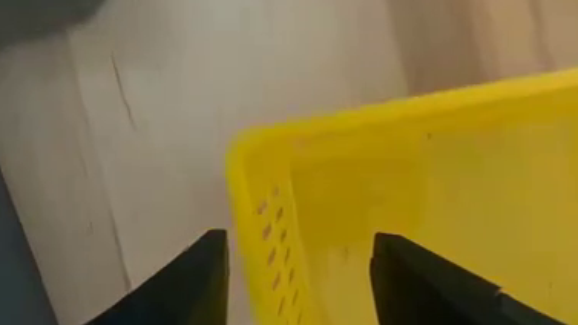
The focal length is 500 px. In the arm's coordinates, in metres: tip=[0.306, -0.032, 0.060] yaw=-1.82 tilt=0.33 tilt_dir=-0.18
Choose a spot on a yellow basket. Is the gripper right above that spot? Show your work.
Yellow basket: pixel (563, 177)
Spot straight below the gripper: (297, 212)
Error right in the picture ≈ 0.094 m
Error up in the picture ≈ 0.011 m
Picture right, in the arm's axes = (cos(yaw), sin(yaw)) = (cos(-1.82), sin(-1.82)) = (-0.247, -0.969)
Picture up, in the arm's axes = (-sin(yaw), cos(yaw)) = (0.969, -0.247)
Move = error right · picture right + error up · picture up = 0.094 · (-0.247, -0.969) + 0.011 · (0.969, -0.247) = (-0.013, -0.094) m
Target = tip + move = (0.306, -0.032) + (-0.013, -0.094) = (0.293, -0.126) m
Length of the move = √((-0.013)² + (-0.094)²) = 0.095 m
Lined up (within 0.02 m)? 0.095 ≥ 0.02, so no
